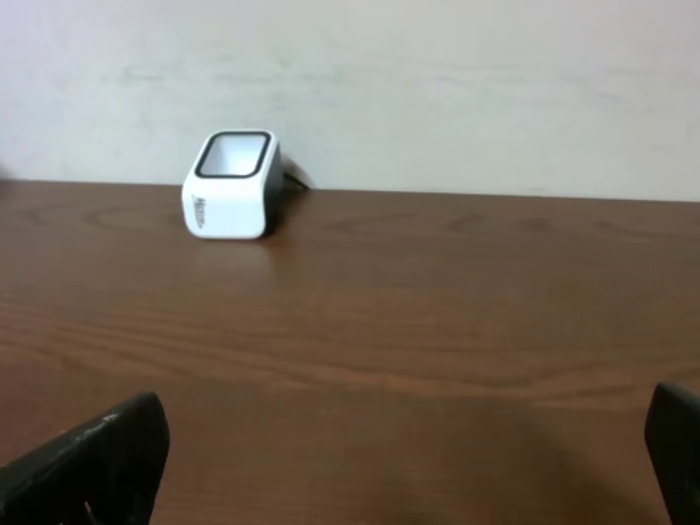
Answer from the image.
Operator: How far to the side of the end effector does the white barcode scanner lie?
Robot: left by 6.6 inches
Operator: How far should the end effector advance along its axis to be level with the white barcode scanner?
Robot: approximately 15.7 inches
